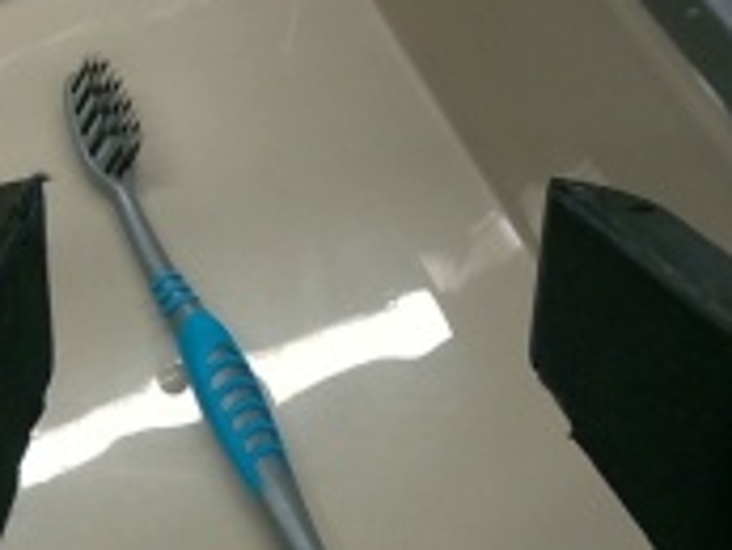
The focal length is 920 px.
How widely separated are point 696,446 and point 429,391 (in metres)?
0.13

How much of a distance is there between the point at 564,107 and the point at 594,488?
3.09 inches

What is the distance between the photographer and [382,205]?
0.22m

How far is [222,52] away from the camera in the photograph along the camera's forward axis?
22.9cm

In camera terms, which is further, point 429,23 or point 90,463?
point 429,23

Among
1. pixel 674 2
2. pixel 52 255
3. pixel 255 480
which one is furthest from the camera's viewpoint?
pixel 52 255

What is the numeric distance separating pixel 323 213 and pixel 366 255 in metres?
0.01

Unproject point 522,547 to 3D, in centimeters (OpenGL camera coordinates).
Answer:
(3.0, -5.4, -19.7)

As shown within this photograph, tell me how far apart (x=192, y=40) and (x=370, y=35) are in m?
0.05

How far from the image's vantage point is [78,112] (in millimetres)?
212

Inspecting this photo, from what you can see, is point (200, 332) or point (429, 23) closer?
point (200, 332)

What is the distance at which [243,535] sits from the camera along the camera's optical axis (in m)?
0.19

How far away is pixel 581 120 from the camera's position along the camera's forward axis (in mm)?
182

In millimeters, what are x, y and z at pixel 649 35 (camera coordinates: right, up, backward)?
(46, 39, -156)

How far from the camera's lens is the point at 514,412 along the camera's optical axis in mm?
206

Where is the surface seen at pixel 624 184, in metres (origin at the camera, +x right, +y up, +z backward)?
(0.047, 0.017, -0.179)

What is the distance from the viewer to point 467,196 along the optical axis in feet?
0.73

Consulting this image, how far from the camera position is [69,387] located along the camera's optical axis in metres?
0.20

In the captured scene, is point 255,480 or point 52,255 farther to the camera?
point 52,255

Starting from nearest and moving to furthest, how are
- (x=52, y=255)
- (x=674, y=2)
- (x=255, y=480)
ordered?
(x=674, y=2)
(x=255, y=480)
(x=52, y=255)

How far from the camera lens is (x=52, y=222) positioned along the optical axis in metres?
0.21

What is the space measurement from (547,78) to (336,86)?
61 mm

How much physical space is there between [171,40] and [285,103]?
35mm
